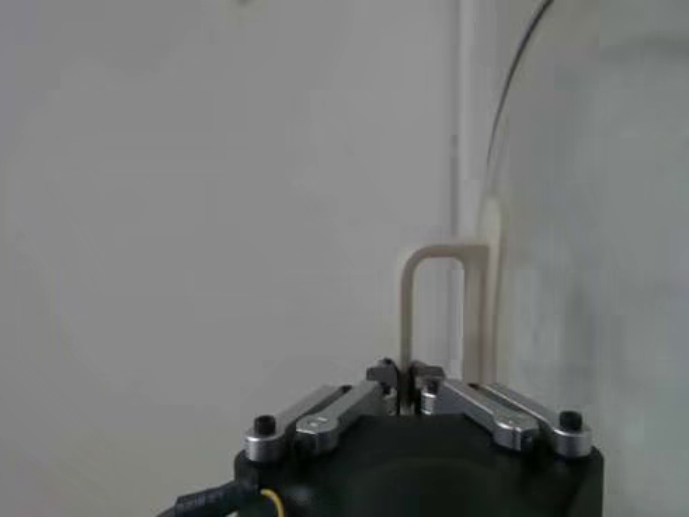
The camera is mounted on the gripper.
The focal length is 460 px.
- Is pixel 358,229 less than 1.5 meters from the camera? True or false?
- true
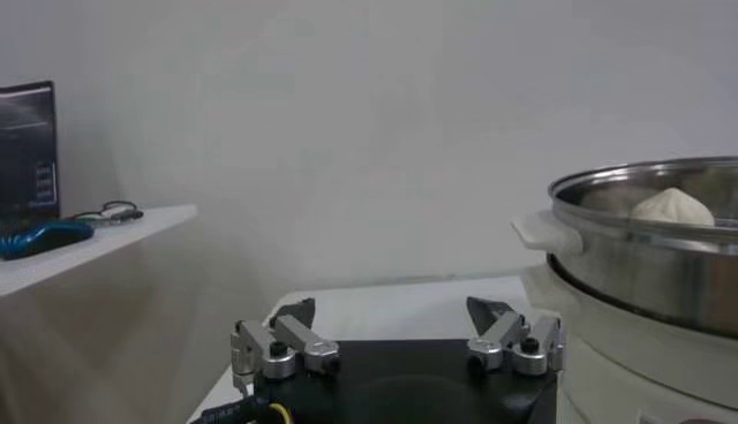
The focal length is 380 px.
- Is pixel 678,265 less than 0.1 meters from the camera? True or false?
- false
